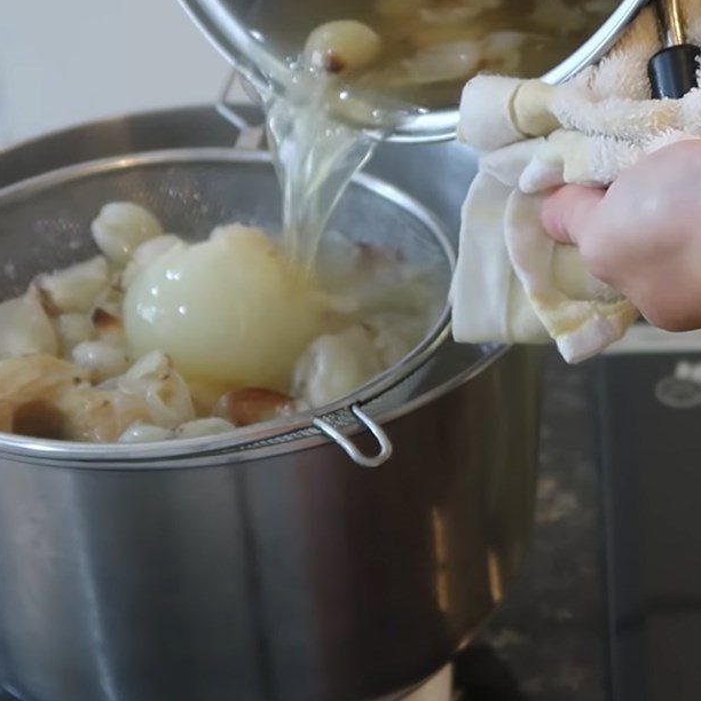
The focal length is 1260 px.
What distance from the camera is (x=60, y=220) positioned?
776 millimetres

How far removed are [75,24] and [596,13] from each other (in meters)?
0.45

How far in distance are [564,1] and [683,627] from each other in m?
0.36

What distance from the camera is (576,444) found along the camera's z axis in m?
0.87

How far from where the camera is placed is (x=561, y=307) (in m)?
0.50

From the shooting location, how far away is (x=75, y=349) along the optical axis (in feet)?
2.29

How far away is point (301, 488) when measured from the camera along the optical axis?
50 centimetres

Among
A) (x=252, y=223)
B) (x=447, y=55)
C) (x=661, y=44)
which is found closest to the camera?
(x=661, y=44)

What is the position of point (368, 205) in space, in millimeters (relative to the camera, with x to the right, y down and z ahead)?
(11, -90, 781)

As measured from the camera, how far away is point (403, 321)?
0.71m

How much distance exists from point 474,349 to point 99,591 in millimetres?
202

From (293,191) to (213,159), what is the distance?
118 mm

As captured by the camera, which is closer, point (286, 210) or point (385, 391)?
point (385, 391)

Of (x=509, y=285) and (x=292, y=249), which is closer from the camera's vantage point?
(x=509, y=285)

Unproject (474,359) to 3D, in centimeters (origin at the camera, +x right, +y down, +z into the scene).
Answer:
(6, 0, 58)

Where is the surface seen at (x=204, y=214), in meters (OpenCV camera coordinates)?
(-0.09, -0.09, 0.82)

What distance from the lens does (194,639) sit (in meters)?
0.53

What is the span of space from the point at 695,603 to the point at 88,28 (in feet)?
1.94

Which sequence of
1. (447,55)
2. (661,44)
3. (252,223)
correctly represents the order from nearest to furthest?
(661,44) → (447,55) → (252,223)

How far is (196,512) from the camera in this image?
0.49 metres

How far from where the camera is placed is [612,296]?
19.4 inches

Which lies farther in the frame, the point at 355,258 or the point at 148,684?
the point at 355,258

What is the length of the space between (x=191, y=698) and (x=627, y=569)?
0.31 metres
